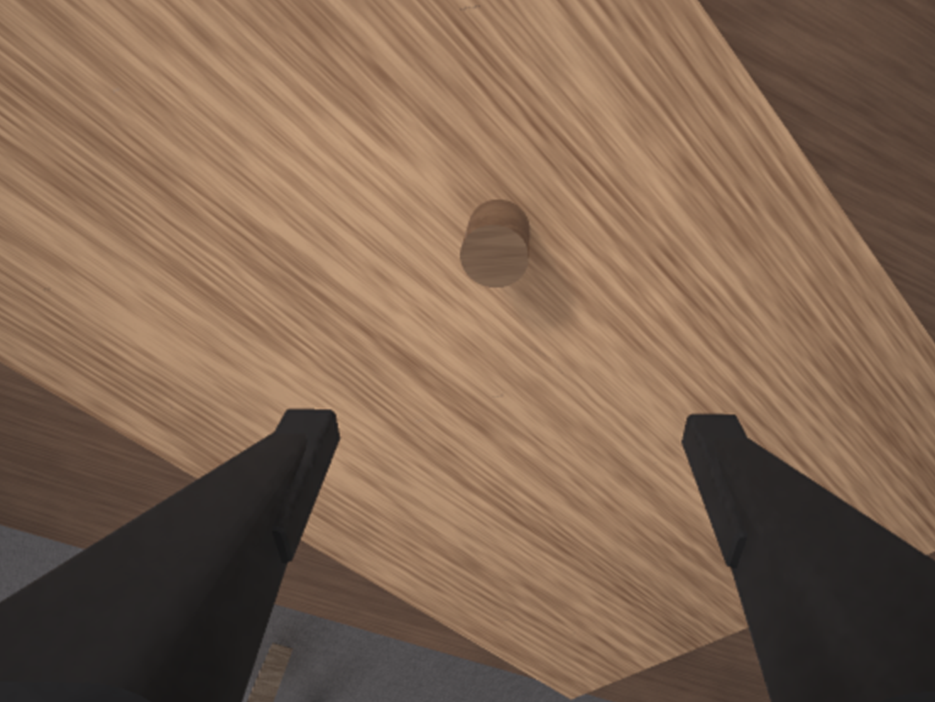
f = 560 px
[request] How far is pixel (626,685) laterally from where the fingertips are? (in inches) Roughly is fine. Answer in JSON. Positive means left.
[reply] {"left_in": -3}
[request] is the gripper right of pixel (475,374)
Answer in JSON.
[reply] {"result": true}
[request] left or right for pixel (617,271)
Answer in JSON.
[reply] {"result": "right"}
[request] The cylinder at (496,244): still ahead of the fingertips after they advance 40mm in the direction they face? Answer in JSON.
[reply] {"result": true}
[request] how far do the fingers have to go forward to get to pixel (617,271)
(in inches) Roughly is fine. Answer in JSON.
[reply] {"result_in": 5}
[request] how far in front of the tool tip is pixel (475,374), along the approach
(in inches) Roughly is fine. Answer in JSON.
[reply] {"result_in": 5}
